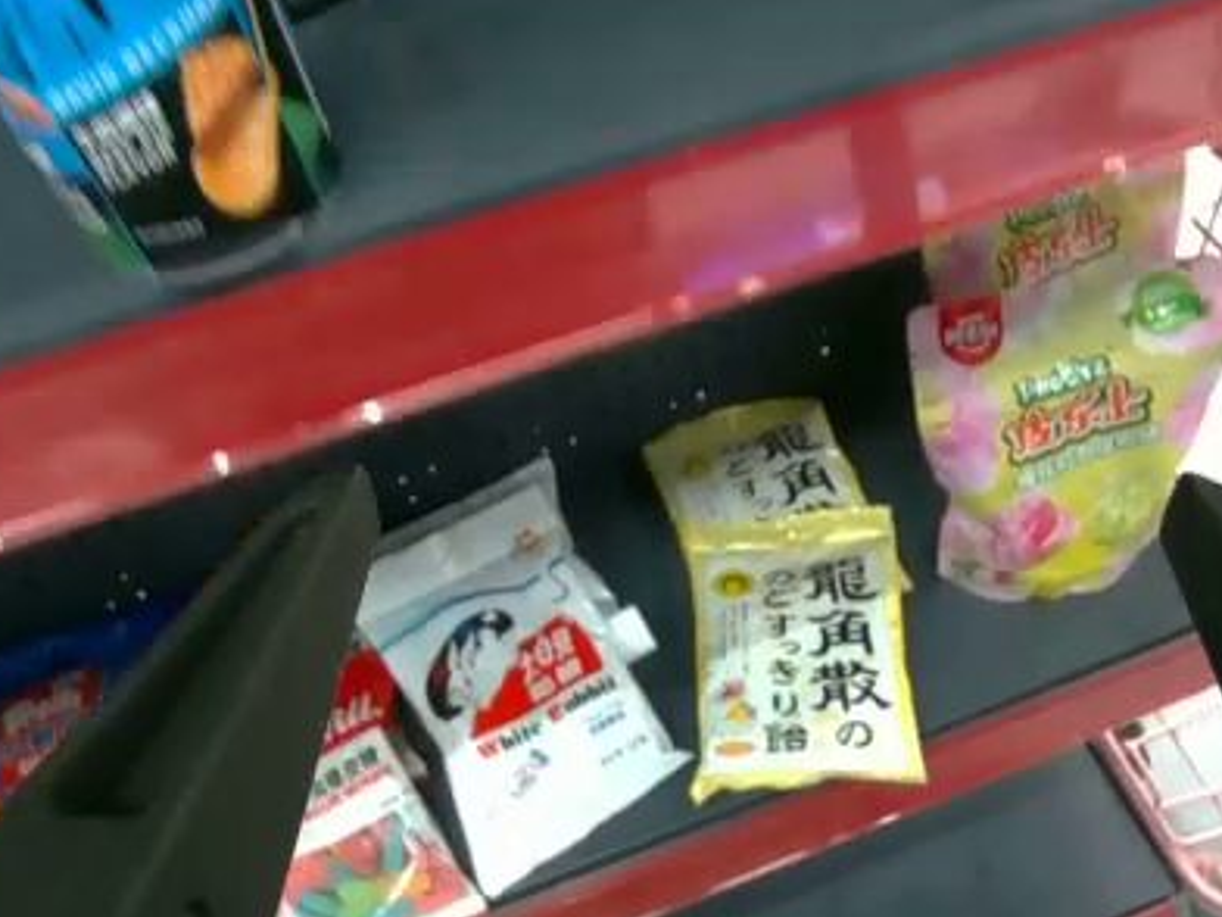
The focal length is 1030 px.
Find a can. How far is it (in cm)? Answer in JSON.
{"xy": [157, 107], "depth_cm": 21.2}
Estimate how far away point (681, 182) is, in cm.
25.3
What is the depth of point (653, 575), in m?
0.688
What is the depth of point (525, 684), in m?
0.608
